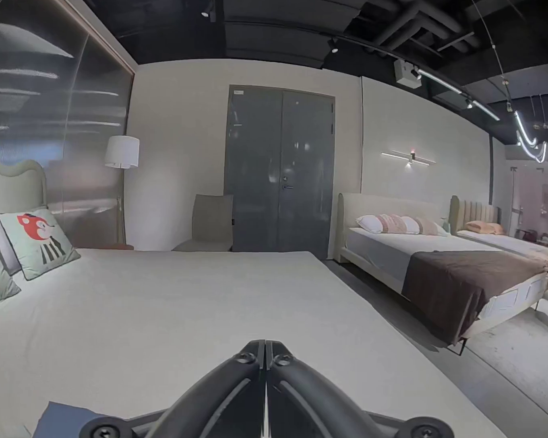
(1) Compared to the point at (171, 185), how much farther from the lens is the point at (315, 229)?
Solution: 41 cm.
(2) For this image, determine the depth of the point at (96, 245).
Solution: 196 cm.
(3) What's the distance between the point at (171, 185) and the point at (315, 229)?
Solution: 198 cm.
